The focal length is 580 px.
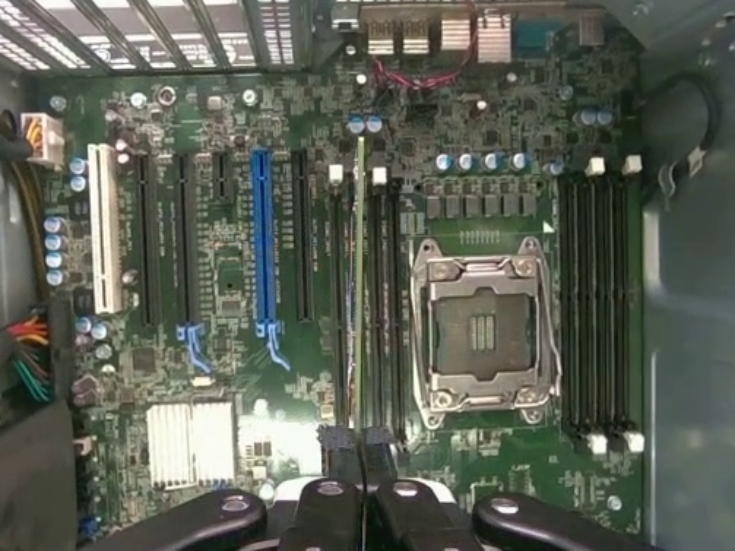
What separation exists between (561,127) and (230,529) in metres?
0.29

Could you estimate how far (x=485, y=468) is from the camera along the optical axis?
1.059ft

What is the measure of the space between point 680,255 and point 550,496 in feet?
0.48

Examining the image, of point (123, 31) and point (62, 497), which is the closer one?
point (123, 31)

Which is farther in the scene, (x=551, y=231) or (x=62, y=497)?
(x=551, y=231)

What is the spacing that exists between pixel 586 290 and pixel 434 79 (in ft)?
0.46

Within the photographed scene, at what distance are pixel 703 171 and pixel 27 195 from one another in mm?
330

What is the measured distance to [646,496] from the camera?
331 mm

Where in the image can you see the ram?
(358, 303)

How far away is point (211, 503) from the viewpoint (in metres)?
0.10

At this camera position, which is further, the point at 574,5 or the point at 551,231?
the point at 551,231

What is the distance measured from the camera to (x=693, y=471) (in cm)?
29.3

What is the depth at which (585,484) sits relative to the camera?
1.081ft

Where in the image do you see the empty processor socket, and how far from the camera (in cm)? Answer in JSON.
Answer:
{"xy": [480, 332], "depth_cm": 31.5}

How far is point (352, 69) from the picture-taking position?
30.3 cm

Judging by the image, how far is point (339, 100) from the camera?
0.998 feet

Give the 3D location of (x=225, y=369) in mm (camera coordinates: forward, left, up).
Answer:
(305, 76, -50)

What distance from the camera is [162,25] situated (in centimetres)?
23.2

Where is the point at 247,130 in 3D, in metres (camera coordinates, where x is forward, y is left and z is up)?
(0.300, 0.064, 0.077)
